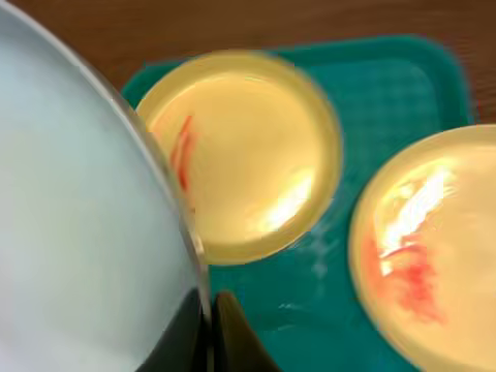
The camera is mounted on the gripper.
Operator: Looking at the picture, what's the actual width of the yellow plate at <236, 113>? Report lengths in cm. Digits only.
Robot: 14.8
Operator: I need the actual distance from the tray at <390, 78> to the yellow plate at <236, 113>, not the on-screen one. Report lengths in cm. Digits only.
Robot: 13.9
